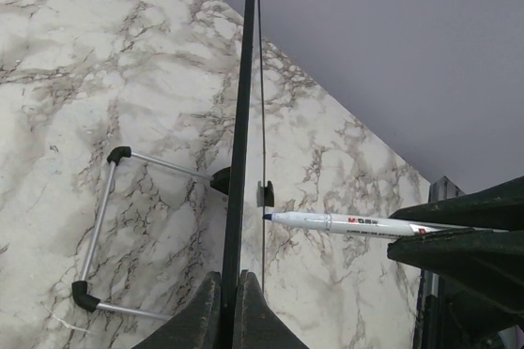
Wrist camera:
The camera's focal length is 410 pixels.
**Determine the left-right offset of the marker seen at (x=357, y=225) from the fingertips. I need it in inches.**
right by 2.3 in

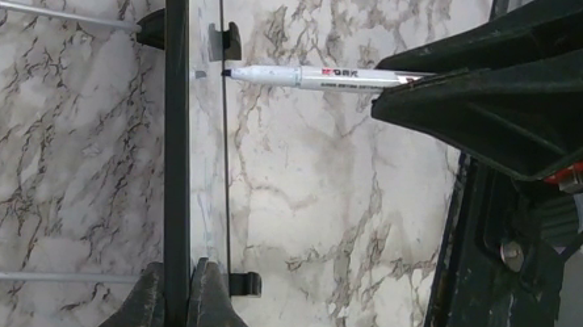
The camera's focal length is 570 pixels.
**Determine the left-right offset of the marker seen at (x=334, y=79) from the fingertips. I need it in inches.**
right by 2.3 in

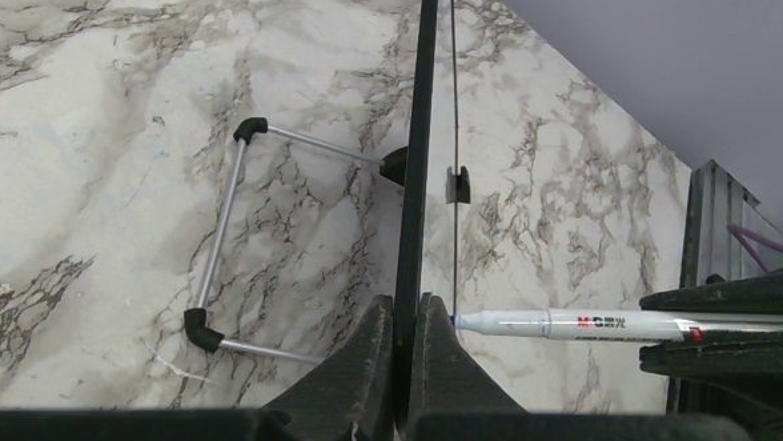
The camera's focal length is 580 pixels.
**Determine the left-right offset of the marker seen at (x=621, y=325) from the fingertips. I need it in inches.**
right by 2.5 in

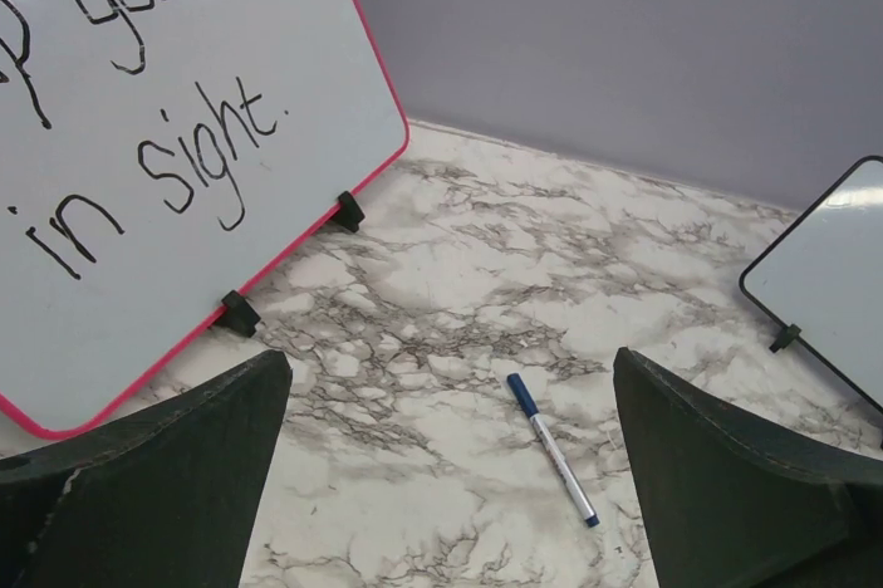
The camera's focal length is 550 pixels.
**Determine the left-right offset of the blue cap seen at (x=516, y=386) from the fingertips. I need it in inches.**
right by 1.8 in

